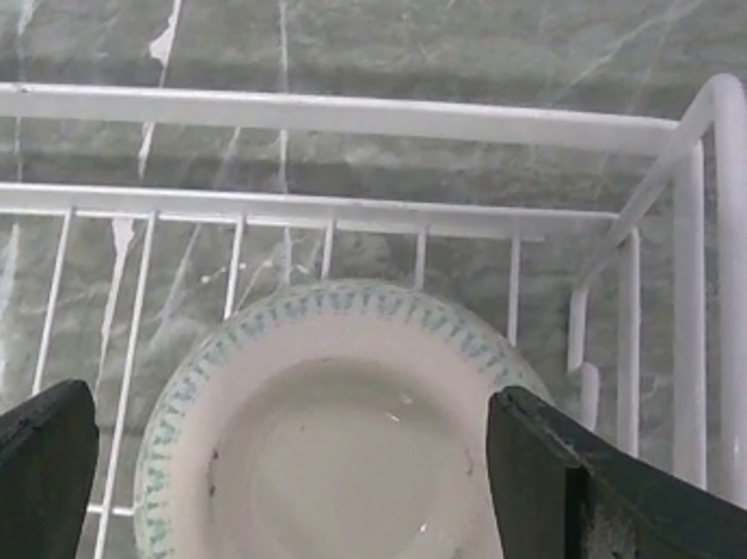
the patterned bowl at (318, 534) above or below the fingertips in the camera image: Below
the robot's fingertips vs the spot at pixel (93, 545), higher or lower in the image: Higher
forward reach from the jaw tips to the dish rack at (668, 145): 0.057 metres
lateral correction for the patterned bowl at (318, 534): Right by 0.002 metres
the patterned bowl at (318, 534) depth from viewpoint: 0.160 metres
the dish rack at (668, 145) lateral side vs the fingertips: Right
